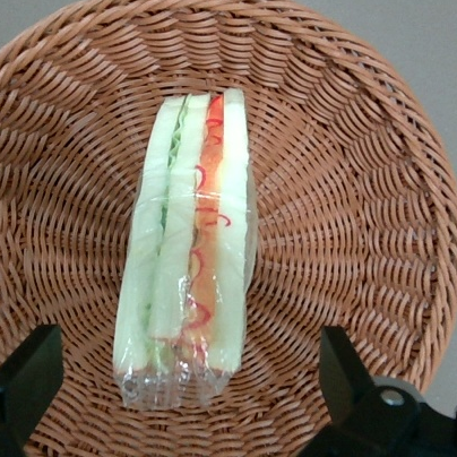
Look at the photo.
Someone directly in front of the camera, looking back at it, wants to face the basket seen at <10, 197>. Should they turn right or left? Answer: right
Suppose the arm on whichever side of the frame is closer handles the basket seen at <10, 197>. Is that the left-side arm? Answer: yes
